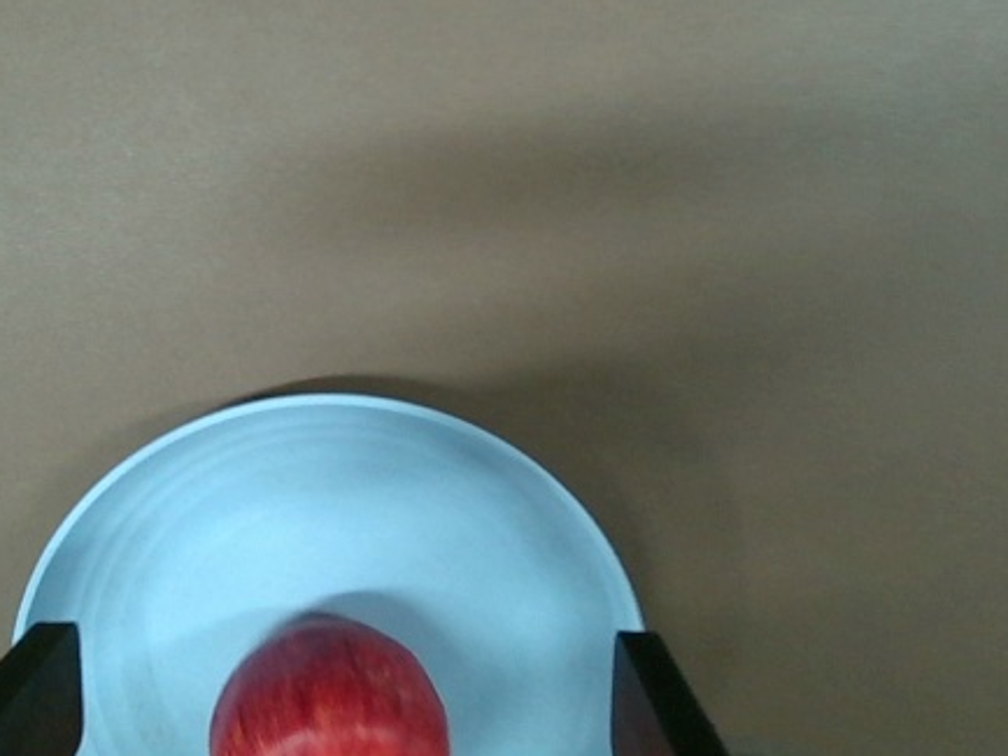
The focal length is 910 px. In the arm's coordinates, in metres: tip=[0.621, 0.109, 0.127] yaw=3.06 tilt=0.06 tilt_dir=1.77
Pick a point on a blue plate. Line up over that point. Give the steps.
Blue plate: pixel (385, 512)
Spot straight below the gripper: (367, 484)
Gap right in the image ≈ 0.006 m
Gap up in the image ≈ -0.010 m
Image right, in the arm's axes = (cos(yaw), sin(yaw)) = (cos(3.06), sin(3.06)) = (-0.997, 0.082)
Image up, in the arm's axes = (-sin(yaw), cos(yaw)) = (-0.082, -0.997)
Move = gap right × image right + gap up × image up = 0.006 × (-0.997, 0.082) + (-0.010) × (-0.082, -0.997) = (-0.005, 0.010) m
Target = tip + move = (0.621, 0.109) + (-0.005, 0.010) = (0.616, 0.119) m
Length of the move = √((-0.005)² + 0.010²) = 0.011 m
Lined up before moving (within 0.02 m)? 0.011 < 0.02, so yes
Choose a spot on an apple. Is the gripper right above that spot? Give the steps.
Apple: pixel (329, 722)
Spot straight below the gripper: (367, 484)
Gap right in the image ≈ -0.010 m
Gap up in the image ≈ -0.050 m
Image right, in the arm's axes = (cos(yaw), sin(yaw)) = (cos(3.06), sin(3.06)) = (-0.997, 0.082)
Image up, in the arm's axes = (-sin(yaw), cos(yaw)) = (-0.082, -0.997)
Move = gap right × image right + gap up × image up = -0.010 × (-0.997, 0.082) + (-0.050) × (-0.082, -0.997) = (0.014, 0.049) m
Target = tip + move = (0.621, 0.109) + (0.014, 0.049) = (0.635, 0.158) m
Length of the move = √(0.014² + 0.049²) = 0.051 m
Lined up (within 0.02 m)? 0.051 ≥ 0.02, so no
